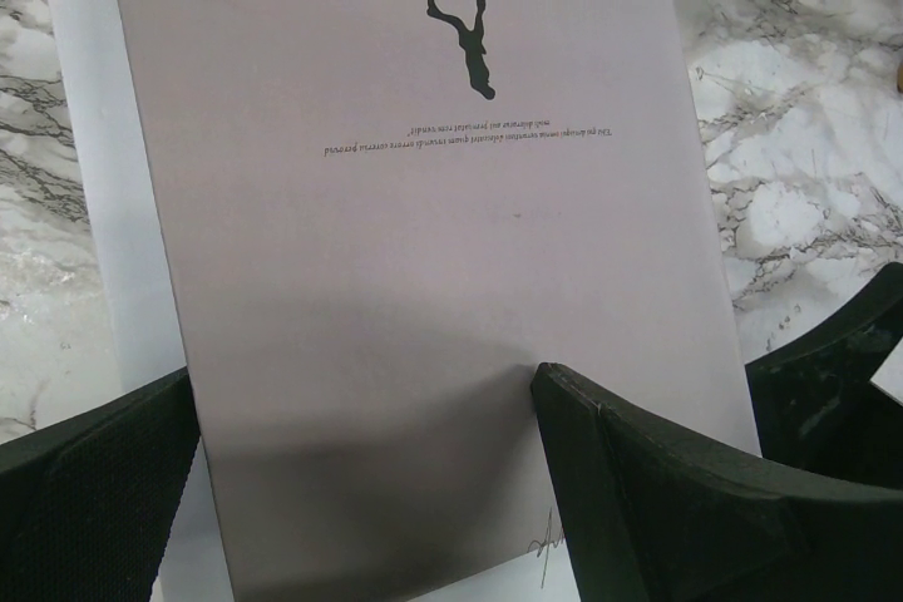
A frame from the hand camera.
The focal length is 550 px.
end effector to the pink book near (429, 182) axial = 1.5 inches.
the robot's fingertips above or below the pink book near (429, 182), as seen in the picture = Below.
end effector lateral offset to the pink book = 0.7 inches to the right.
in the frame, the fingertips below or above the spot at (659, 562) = Above.
